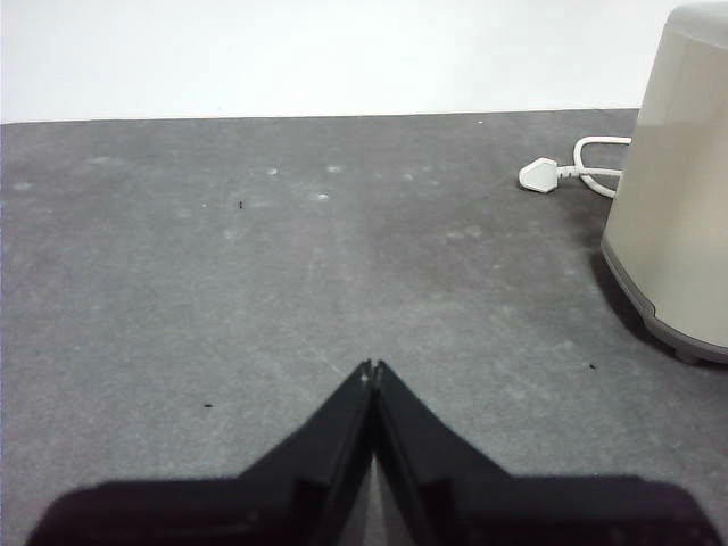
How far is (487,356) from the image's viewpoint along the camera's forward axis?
0.314 meters

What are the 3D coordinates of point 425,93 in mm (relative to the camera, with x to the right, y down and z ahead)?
(76, -255, 734)

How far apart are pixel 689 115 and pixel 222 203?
1.227 ft

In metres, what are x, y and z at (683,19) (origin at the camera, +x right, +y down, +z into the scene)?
(0.171, -0.140, 0.284)

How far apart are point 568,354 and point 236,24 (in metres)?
0.574

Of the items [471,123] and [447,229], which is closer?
[447,229]

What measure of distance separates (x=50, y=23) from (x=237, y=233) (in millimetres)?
426

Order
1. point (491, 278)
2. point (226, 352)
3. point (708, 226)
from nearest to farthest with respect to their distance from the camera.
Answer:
point (708, 226), point (226, 352), point (491, 278)

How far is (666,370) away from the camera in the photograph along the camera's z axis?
30.7 cm

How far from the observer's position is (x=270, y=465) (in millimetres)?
82

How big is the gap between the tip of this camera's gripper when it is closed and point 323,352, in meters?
0.194

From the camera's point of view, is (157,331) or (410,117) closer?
(157,331)

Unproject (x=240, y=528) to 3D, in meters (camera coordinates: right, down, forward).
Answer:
(-0.013, 0.025, 0.052)

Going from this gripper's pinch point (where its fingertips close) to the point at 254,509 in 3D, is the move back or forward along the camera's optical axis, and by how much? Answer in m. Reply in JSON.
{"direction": "back", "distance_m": 0.070}

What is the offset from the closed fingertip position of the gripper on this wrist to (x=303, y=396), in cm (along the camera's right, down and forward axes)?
(-3.9, 3.8, 16.1)

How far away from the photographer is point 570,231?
17.72 inches

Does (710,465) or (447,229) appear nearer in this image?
(710,465)

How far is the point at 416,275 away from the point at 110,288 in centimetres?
21.9

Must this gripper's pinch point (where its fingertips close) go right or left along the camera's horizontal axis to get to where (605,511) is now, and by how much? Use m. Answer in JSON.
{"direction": "right", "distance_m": 0.023}

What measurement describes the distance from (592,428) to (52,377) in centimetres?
29.6

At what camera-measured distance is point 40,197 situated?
486mm

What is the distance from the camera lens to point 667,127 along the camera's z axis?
298mm

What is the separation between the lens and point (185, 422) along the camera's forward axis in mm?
267

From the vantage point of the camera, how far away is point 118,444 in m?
0.255

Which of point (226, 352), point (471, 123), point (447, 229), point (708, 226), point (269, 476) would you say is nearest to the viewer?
point (269, 476)

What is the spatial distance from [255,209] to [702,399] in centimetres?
36.9

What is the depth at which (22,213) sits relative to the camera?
458 mm
